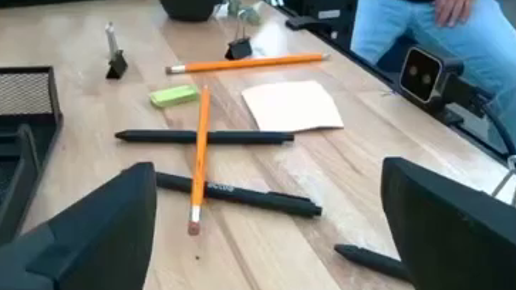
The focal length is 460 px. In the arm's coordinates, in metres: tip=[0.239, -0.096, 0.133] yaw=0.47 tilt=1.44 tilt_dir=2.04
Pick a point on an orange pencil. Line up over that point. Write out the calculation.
Orange pencil: at (302, 58)
Going straight down, the gripper lands: below the picture
Error right in the picture ≈ 0.083 m
Error up in the picture ≈ 0.393 m
Picture right, in the arm's axes = (cos(yaw), sin(yaw)) = (cos(0.47), sin(0.47)) = (0.892, 0.453)
Picture up, in the arm's axes = (-sin(yaw), cos(yaw)) = (-0.453, 0.892)
Move = error right · picture right + error up · picture up = 0.083 · (0.892, 0.453) + 0.393 · (-0.453, 0.892) = (-0.104, 0.388) m
Goal = tip + move = (0.239, -0.096) + (-0.104, 0.388) = (0.135, 0.292) m
Length of the move = √((-0.104)² + 0.388²) = 0.402 m
Lined up to begin with (within 0.02 m)? 0.402 ≥ 0.02, so no
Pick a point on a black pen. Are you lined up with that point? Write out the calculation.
Black pen: at (296, 205)
Going straight down, the gripper lands: below the picture
Error right in the picture ≈ 0.043 m
Error up in the picture ≈ 0.148 m
Picture right, in the arm's axes = (cos(yaw), sin(yaw)) = (cos(0.47), sin(0.47)) = (0.892, 0.453)
Picture up, in the arm's axes = (-sin(yaw), cos(yaw)) = (-0.453, 0.892)
Move = error right · picture right + error up · picture up = 0.043 · (0.892, 0.453) + 0.148 · (-0.453, 0.892) = (-0.029, 0.151) m
Goal = tip + move = (0.239, -0.096) + (-0.029, 0.151) = (0.210, 0.055) m
Length of the move = √((-0.029)² + 0.151²) = 0.154 m
Lined up (within 0.02 m)? 0.154 ≥ 0.02, so no
